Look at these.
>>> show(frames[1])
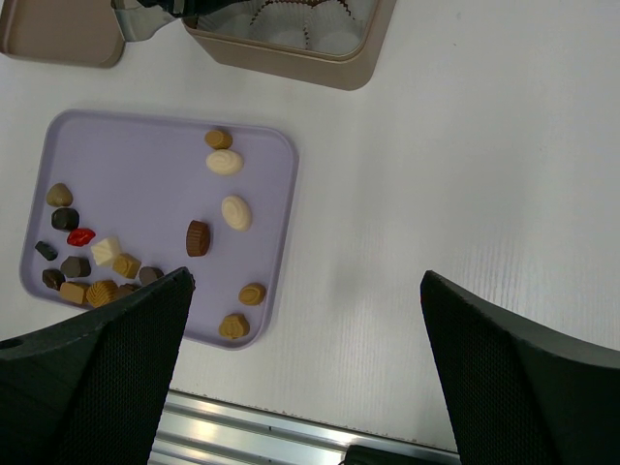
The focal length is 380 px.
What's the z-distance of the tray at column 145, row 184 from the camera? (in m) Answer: Around 0.411 m.
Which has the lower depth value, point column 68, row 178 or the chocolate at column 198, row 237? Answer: The closer one is the chocolate at column 198, row 237.
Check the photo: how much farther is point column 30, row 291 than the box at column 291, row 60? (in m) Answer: My estimate is 0.078 m.
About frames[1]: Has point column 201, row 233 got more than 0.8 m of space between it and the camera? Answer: No
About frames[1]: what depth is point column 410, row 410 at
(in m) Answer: That's 0.330 m.
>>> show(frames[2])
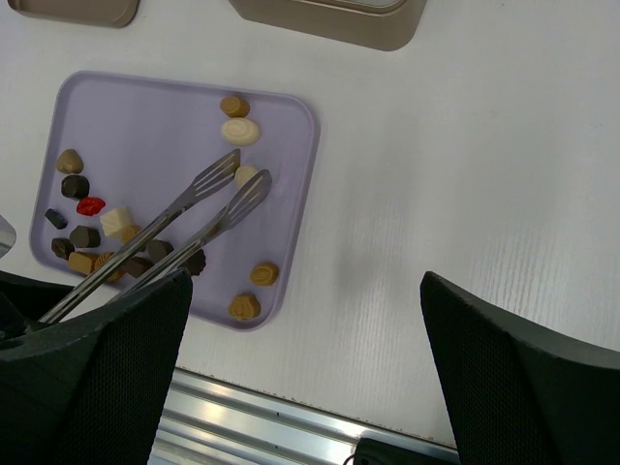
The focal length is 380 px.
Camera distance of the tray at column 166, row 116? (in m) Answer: I'd estimate 0.389 m.
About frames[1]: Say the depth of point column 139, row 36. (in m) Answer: That's 0.265 m.
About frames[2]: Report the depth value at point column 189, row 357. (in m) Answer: Maybe 0.372 m.
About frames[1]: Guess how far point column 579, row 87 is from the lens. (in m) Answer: It's roughly 0.318 m from the lens.
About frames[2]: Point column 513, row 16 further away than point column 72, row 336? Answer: Yes
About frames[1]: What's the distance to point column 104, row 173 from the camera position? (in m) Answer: Around 0.425 m.
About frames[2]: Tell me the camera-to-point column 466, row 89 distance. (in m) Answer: Somewhere near 0.310 m.
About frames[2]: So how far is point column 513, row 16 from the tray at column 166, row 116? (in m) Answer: Around 0.329 m, point to point.
